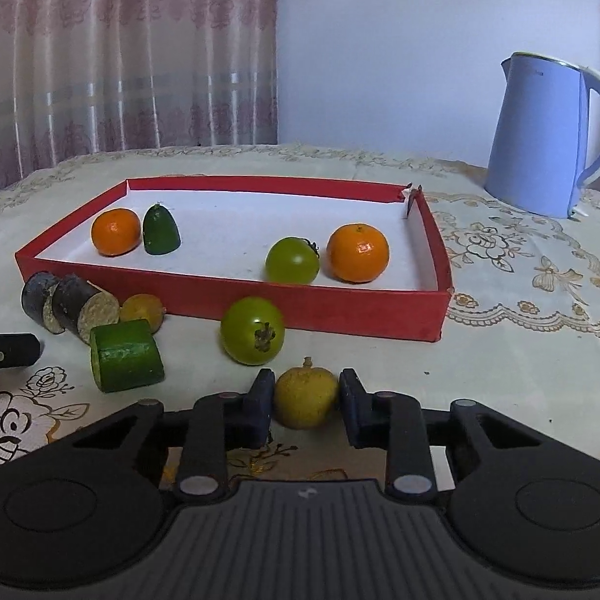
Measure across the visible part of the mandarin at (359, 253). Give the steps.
Physical size ≈ 4.3 cm
Edges: (326, 253), (389, 253)
Apparent size = 389 - 326 = 63 px
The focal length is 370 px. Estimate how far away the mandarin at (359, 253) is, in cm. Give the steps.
Depth = focal length * physical size / apparent size = 370 * 4.3 / 63 = 25.3 cm
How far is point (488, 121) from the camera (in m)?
0.93
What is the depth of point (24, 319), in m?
0.20
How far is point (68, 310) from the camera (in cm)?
17.8
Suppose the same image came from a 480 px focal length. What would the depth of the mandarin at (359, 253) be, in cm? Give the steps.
Depth = focal length * physical size / apparent size = 480 * 4.3 / 63 = 32.8 cm
